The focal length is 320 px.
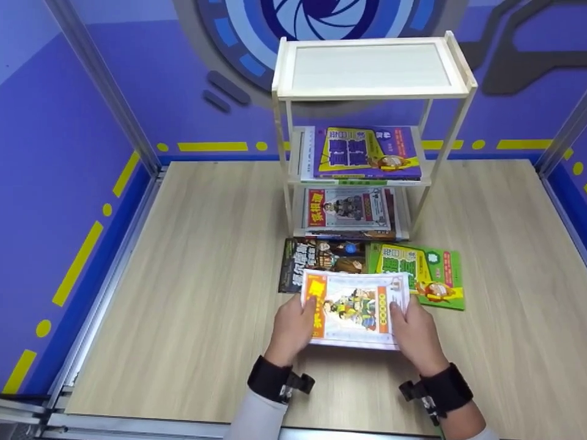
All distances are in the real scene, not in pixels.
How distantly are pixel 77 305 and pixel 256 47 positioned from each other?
29.23 inches

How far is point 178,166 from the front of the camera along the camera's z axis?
1.03 m

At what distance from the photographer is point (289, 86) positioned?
0.52 m

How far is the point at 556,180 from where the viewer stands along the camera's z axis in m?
0.92

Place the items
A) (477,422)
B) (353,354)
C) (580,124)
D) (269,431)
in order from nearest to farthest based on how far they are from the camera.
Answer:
(477,422)
(269,431)
(353,354)
(580,124)

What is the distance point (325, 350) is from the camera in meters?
0.68

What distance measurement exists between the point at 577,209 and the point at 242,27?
3.154ft

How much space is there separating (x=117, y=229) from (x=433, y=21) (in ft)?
3.09

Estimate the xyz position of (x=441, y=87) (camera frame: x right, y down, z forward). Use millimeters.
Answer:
(229, -206, 491)

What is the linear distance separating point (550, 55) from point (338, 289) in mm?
711

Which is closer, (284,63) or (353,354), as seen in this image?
(284,63)

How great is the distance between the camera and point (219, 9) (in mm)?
692

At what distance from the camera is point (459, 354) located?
2.127 ft

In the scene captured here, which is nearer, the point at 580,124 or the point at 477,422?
the point at 477,422

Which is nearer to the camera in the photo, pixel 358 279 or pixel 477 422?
pixel 477 422

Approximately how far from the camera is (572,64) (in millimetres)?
718

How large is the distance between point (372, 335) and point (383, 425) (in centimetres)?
16.3

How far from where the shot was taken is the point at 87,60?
2.549 ft

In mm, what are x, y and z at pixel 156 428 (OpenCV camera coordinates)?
(-260, 399, 631)

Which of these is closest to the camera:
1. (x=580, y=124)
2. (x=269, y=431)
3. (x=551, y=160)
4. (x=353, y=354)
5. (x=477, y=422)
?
(x=477, y=422)

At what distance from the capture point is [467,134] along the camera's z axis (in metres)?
0.90

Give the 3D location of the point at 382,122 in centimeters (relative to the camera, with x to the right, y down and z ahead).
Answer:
(23.6, -25.9, 84.4)

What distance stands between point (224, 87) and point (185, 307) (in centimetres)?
55.9
